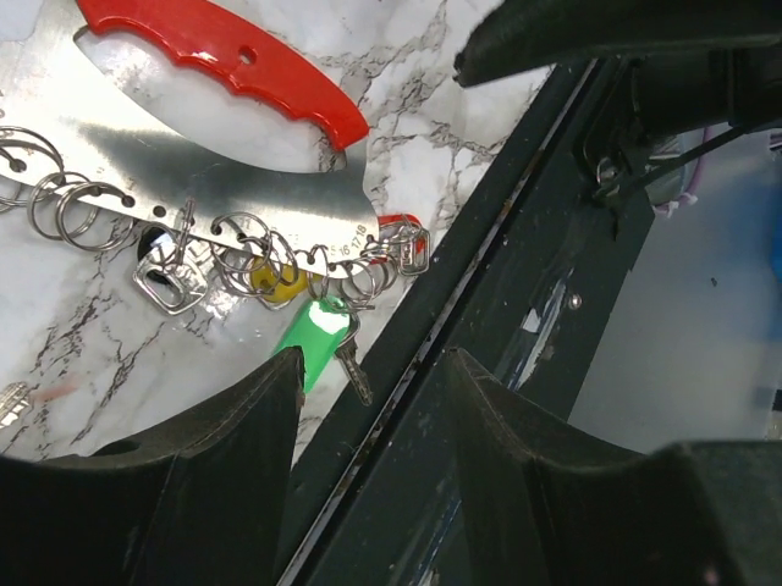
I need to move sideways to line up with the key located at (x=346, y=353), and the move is 0.016 metres to the left.
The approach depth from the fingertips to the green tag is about 0.039 metres.
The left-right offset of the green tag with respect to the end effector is 0.025 metres to the left.
